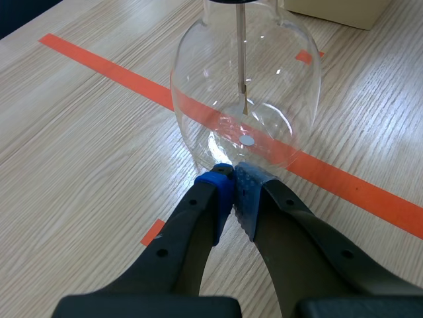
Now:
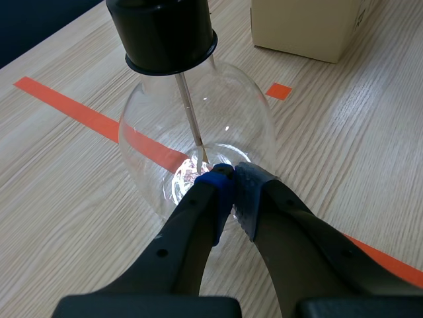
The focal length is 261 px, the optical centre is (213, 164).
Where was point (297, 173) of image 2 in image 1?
[329, 131]
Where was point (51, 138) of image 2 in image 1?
[81, 92]
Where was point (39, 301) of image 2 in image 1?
[81, 236]
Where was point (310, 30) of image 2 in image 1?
out of view
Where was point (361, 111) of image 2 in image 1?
[394, 76]
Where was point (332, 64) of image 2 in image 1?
[365, 31]
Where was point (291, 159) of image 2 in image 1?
[324, 118]
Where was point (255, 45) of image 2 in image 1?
[286, 10]
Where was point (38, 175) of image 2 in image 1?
[71, 126]
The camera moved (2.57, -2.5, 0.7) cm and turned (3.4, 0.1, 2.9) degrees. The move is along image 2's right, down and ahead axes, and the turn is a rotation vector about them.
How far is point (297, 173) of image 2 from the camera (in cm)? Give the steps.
In image 1: (329, 131)
Lens distortion: small
With the camera's turn undone = (329, 131) rotated by (-3.4, -0.1, -2.9) degrees = (326, 141)
Shift in y = 141 - 173 = -32 px
Pixels from centre = 141 - 164 = -23 px
Depth = (focal length * move down - pixels from centre * move ahead) / shift = (261 * (-2.5) - (-23) * 0.7) / (-32) = (-652.5 - (-16.1)) / (-32) = -636.4 / (-32) = 19.9 cm
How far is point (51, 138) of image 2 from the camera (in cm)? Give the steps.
In image 1: (81, 92)
Lens distortion: small
With the camera's turn undone = (81, 92) rotated by (-3.4, -0.1, -2.9) degrees = (79, 115)
Shift in x = 79 - 51 = 28 px
Pixels from centre = 79 - 213 = -134 px
Depth = (focal length * move right - pixels from centre * move ahead) / shift = (261 * 2.57 - (-134) * 0.7) / 28 = (670.77 - (-93.8)) / 28 = 764.57 / 28 = 27.3 cm
